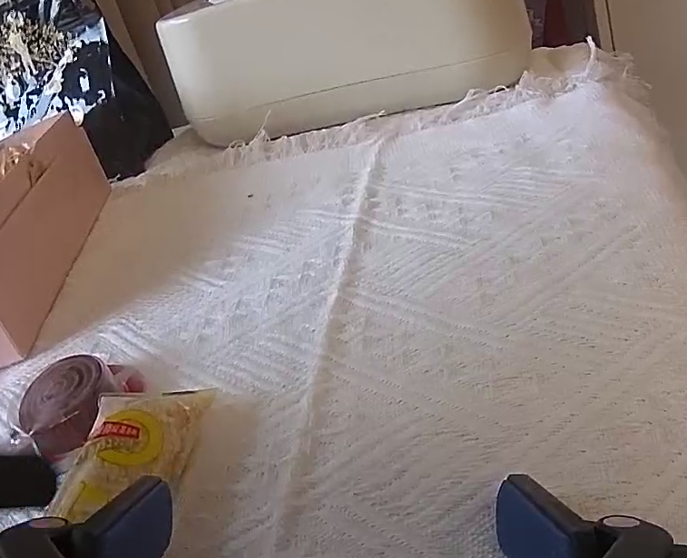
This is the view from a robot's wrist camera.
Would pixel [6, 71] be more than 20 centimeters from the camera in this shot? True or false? True
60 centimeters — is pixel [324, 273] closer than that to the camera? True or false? True
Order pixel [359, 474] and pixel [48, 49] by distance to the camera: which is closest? pixel [359, 474]
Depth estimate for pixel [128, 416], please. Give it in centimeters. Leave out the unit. 19.9
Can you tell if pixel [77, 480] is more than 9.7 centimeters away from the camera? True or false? True
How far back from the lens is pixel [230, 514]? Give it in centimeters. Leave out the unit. 18.0
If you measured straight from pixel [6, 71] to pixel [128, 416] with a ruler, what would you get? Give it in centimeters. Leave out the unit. 39.4
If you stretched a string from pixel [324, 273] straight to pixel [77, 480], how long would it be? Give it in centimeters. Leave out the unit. 13.4
